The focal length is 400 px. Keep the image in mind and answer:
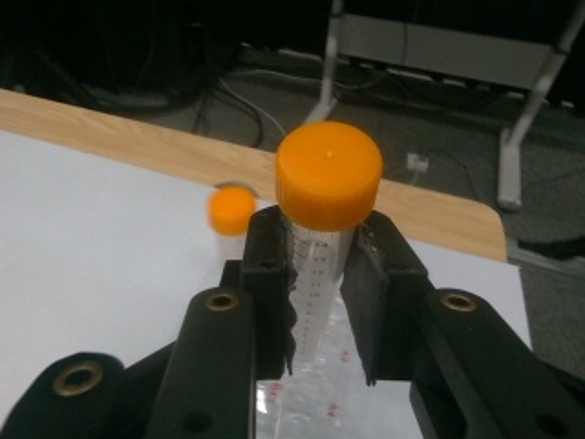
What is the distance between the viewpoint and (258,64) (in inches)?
80.26

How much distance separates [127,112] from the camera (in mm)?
1572

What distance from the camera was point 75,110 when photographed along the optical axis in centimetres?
48.1

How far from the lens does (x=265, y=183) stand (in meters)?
0.399

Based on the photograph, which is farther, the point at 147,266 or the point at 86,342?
the point at 147,266

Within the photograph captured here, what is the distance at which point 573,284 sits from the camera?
3.709 feet

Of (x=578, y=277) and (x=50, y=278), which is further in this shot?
(x=578, y=277)

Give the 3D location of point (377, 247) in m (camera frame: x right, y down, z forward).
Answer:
(0.017, 0.006, 0.082)

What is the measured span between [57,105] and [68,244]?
27.8 centimetres

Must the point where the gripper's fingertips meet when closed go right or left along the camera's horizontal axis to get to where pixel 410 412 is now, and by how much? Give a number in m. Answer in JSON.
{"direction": "right", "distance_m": 0.062}

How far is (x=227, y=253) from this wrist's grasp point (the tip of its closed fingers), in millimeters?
74

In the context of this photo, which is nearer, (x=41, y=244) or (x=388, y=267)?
(x=388, y=267)

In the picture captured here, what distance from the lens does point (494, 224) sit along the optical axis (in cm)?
37.7

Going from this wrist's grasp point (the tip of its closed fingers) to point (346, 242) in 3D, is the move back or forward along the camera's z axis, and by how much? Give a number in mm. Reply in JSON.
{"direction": "back", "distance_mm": 34}

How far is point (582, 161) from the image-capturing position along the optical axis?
1564mm

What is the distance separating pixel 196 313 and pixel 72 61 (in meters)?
1.683

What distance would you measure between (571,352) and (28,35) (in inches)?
74.76

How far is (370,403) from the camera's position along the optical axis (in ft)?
0.753

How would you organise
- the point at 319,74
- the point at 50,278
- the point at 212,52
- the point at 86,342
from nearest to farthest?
the point at 86,342
the point at 50,278
the point at 212,52
the point at 319,74

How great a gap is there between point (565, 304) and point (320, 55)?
1.608 metres

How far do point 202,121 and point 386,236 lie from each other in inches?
64.51

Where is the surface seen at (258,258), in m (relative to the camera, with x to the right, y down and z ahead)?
(-0.007, 0.008, 0.079)

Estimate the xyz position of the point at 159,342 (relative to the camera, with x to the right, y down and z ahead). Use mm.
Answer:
(-84, 78, 247)

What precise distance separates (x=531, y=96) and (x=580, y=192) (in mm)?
381

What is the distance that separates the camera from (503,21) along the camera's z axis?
5.392 ft

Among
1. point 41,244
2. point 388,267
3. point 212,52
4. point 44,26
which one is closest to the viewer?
point 388,267

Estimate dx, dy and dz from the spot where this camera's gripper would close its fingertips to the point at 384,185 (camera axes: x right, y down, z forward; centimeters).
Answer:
(8.9, -4.1, 29.4)
